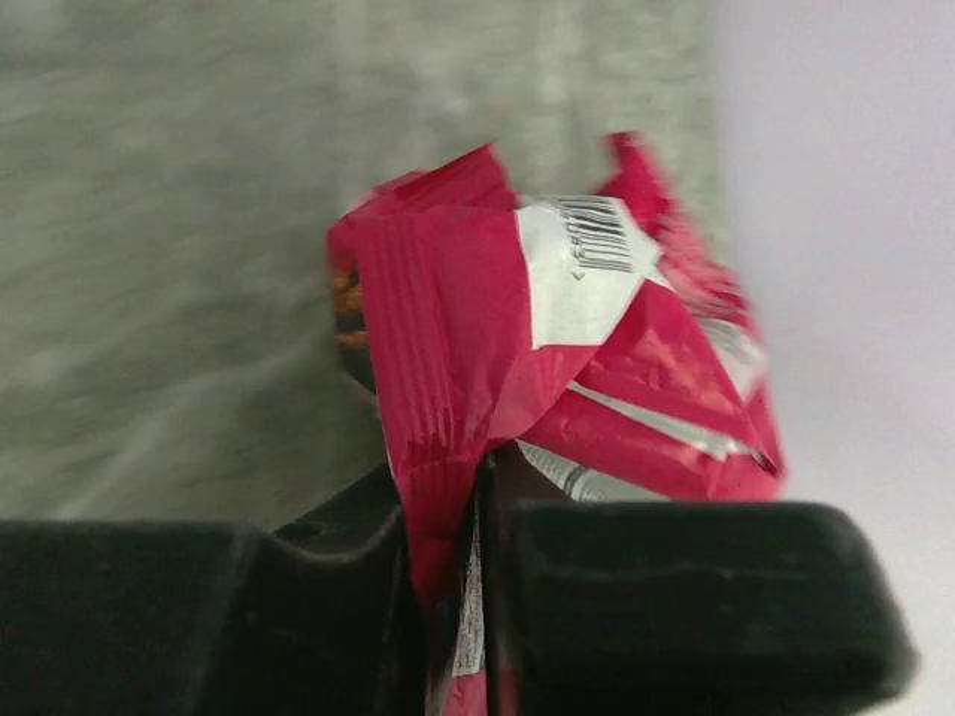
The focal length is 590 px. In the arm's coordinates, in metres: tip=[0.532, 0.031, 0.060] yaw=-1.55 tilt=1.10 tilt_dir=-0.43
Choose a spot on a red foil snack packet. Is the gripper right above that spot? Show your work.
Red foil snack packet: at (552, 330)
Spot straight below the gripper: (374, 410)
Error right in the picture ≈ -0.005 m (as if seen from straight overhead; perspective puts the point's pixel right of the landing spot)
Error up in the picture ≈ 0.021 m
Picture right, in the arm's axes = (cos(yaw), sin(yaw)) = (cos(-1.55), sin(-1.55)) = (0.021, -1.000)
Picture up, in the arm's axes = (-sin(yaw), cos(yaw)) = (1.000, 0.021)
Move = error right × picture right + error up × picture up = -0.005 × (0.021, -1.000) + 0.021 × (1.000, 0.021) = (0.021, 0.005) m
New position = tip + move = (0.532, 0.031) + (0.021, 0.005) = (0.553, 0.036) m
Distance to move = √(0.021² + 0.005²) = 0.022 m
Lined up (within 0.02 m)? 0.022 ≥ 0.02, so no
